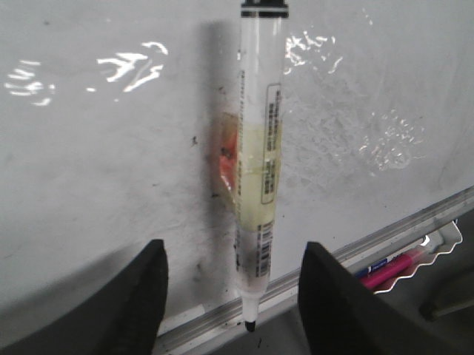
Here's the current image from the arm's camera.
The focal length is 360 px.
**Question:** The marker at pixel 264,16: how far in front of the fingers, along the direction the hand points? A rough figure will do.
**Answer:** 0.02 meters

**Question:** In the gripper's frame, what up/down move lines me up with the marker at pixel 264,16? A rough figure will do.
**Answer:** up by 0.07 meters

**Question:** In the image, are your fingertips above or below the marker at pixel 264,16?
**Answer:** below

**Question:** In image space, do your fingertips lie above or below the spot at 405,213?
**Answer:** below

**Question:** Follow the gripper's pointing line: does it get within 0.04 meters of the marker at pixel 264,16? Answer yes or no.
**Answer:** no

